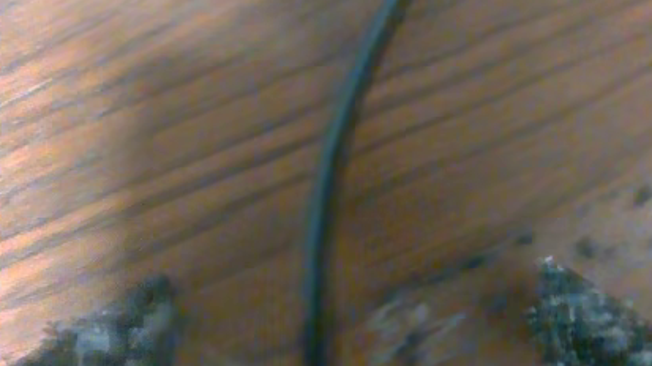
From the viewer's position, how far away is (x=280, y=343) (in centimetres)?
9.7

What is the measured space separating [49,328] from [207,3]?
68 mm

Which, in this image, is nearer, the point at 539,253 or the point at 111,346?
the point at 111,346

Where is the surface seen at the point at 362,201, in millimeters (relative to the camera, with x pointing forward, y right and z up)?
(96, 7, -3)

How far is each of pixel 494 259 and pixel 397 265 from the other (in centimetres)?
1.8

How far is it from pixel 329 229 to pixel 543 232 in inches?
1.57

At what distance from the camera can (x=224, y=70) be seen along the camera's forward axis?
98 mm

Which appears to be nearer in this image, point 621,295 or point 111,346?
point 111,346

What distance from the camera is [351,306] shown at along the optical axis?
0.097m

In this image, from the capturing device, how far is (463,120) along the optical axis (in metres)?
0.095

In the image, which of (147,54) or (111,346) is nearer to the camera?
(111,346)

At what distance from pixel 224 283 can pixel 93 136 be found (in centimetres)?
3.8

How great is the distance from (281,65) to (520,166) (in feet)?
0.160

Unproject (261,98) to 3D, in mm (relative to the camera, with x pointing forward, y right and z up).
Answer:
(97, -12, 16)

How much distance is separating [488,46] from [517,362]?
59 millimetres

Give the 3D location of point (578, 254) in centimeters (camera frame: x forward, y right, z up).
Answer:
(9.4, 4.7, -1.3)

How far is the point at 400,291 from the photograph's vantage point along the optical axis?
96mm

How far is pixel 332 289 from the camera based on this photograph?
97 millimetres

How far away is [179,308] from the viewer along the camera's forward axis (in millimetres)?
95

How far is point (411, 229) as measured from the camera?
96 mm

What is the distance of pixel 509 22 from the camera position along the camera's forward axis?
9.4 centimetres
